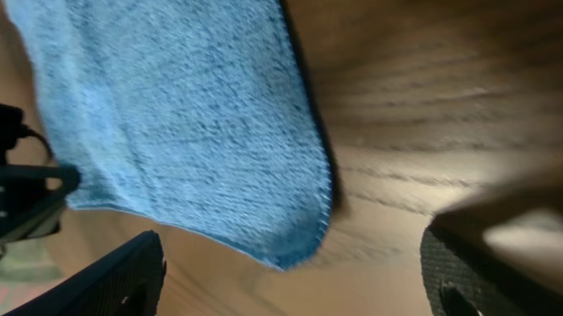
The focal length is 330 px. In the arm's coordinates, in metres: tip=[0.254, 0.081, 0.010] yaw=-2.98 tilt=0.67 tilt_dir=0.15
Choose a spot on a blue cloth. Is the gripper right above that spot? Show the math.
Blue cloth: at (173, 103)
Spot straight below the gripper: (333, 208)
Gap right in the image ≈ -0.092 m
Gap up in the image ≈ 0.018 m
Image right, in the arm's axes = (cos(yaw), sin(yaw)) = (cos(-2.98), sin(-2.98)) = (-0.987, -0.161)
Image up, in the arm's axes = (-sin(yaw), cos(yaw)) = (0.161, -0.987)
Move = gap right × image right + gap up × image up = -0.092 × (-0.987, -0.161) + 0.018 × (0.161, -0.987) = (0.094, -0.003) m
New position = tip + move = (0.254, 0.081) + (0.094, -0.003) = (0.348, 0.078) m
Distance to move = √(0.094² + (-0.003)²) = 0.094 m
Lined up (within 0.02 m)? 0.094 ≥ 0.02, so no
